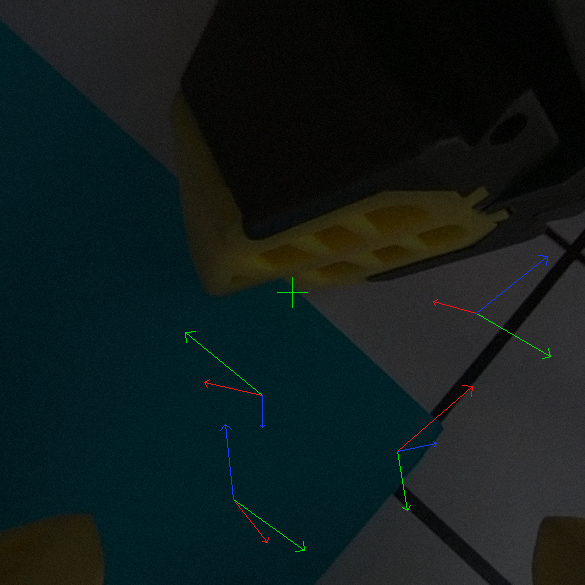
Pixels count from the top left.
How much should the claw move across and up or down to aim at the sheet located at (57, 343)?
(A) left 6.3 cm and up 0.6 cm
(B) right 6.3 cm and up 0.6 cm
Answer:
(A)
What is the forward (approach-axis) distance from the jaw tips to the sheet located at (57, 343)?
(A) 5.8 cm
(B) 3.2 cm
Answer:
(A)
